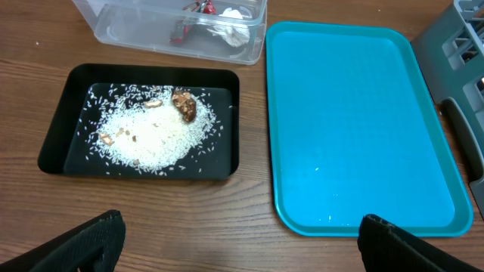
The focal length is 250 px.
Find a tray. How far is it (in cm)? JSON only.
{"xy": [364, 162], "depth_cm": 40.0}
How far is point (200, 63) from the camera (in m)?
0.461
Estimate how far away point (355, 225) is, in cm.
35.7
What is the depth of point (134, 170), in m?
0.363
